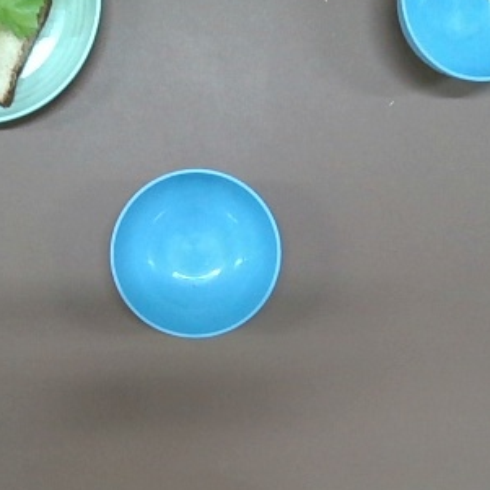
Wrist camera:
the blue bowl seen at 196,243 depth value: 21 inches
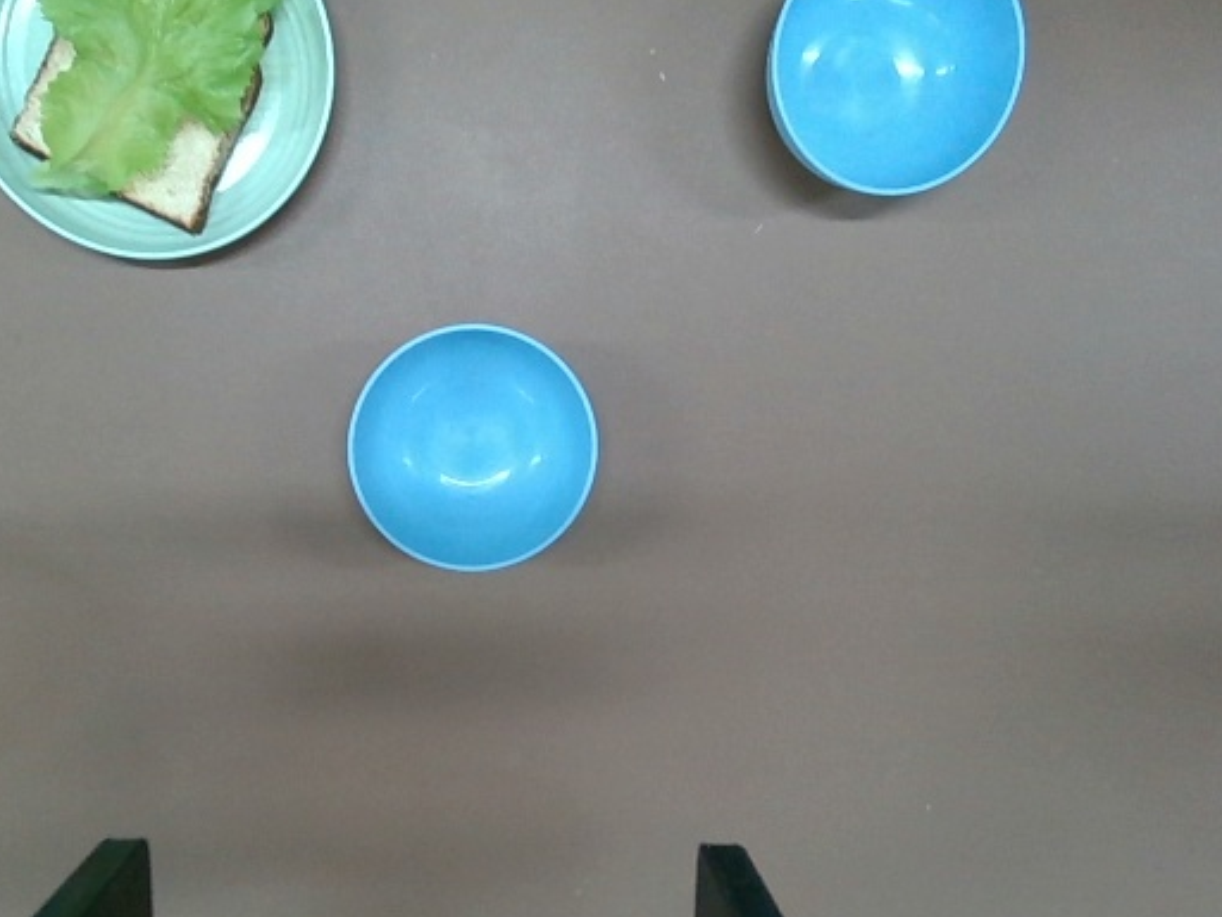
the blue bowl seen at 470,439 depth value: 21 inches
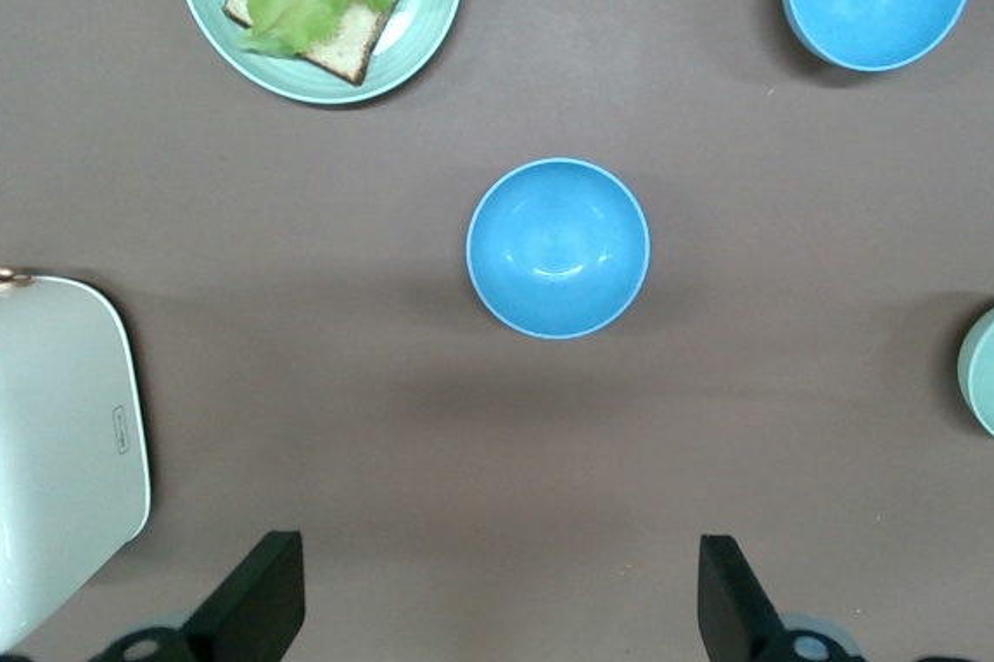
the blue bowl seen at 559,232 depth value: 21 inches
